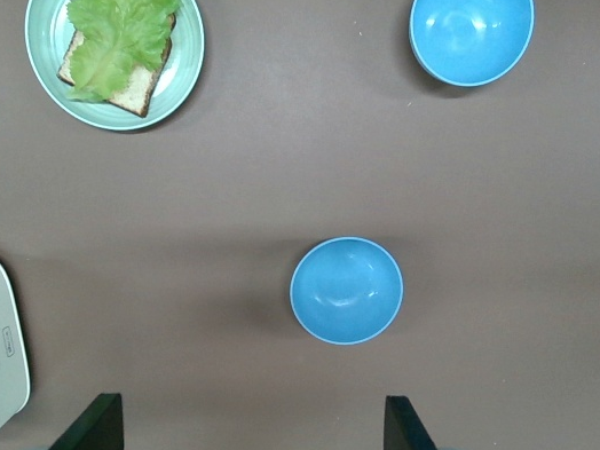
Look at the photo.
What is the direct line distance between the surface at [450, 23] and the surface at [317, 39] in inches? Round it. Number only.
6
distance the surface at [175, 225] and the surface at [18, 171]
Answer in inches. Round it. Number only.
8
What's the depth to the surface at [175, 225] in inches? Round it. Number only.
22
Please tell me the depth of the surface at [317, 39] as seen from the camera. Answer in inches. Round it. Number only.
21
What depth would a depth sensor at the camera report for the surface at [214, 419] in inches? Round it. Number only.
24
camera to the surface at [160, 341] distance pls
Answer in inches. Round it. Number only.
23
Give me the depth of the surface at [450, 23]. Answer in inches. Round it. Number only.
21
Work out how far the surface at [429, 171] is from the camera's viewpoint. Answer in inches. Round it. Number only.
22
